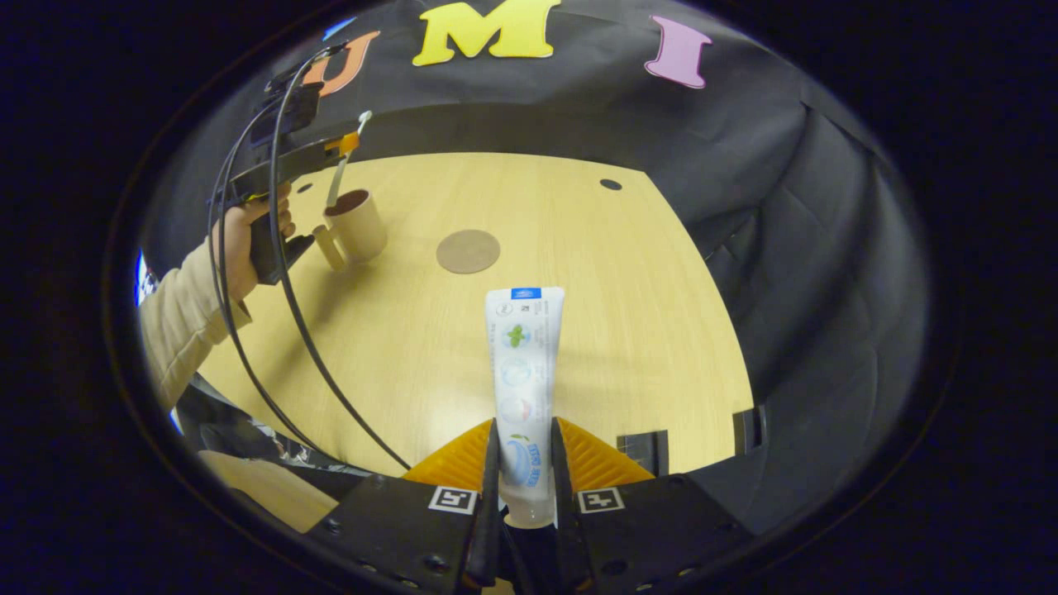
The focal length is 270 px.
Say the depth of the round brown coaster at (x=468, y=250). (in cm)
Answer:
~37.4 centimetres.
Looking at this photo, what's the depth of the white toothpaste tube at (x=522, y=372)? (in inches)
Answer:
~4.7 inches.
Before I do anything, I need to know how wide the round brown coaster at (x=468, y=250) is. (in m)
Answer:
~0.094 metres.
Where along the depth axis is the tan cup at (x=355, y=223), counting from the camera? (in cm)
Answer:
~27.9 centimetres.
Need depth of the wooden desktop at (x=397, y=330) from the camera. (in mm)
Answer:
~292 millimetres.
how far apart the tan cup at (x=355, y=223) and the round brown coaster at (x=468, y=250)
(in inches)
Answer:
~6.8 inches.
